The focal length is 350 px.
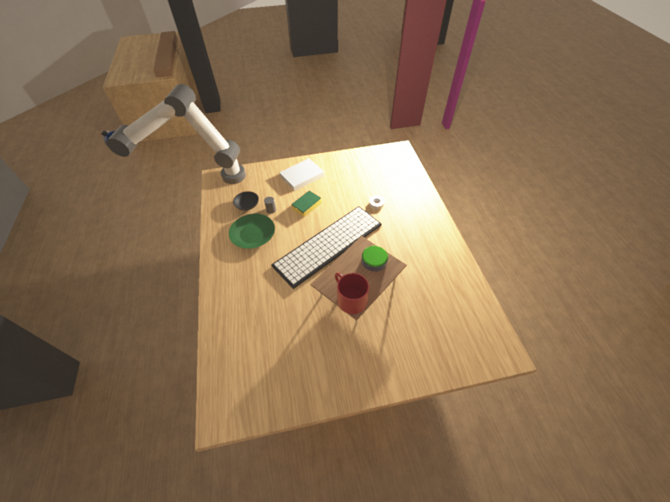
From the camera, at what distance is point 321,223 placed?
1.382m

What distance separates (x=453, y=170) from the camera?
8.891 feet

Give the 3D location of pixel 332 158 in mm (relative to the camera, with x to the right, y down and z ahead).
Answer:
(-14, -427, 1623)

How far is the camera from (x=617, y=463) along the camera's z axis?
1534 millimetres

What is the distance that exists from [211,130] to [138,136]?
0.256 metres

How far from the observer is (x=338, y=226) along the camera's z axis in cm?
135.0

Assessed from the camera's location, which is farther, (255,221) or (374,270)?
(255,221)

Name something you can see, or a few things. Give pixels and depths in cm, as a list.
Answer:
- mug [352, 290]: 108.9 cm
- keyboard [325, 247]: 129.0 cm
- plate [251, 231]: 135.7 cm
- sponge [306, 203]: 140.4 cm

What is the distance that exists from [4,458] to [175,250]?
4.091 feet

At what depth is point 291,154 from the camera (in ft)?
9.350

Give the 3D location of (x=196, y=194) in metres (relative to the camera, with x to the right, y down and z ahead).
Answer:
(-1.017, -0.415, 2.580)

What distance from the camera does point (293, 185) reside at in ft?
4.848

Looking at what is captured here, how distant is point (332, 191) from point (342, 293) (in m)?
0.562

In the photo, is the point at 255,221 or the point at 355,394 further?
the point at 255,221

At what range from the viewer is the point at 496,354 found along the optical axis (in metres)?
1.058

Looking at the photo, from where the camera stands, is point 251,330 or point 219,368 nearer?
point 219,368

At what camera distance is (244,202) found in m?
1.451

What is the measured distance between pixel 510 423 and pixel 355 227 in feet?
3.914
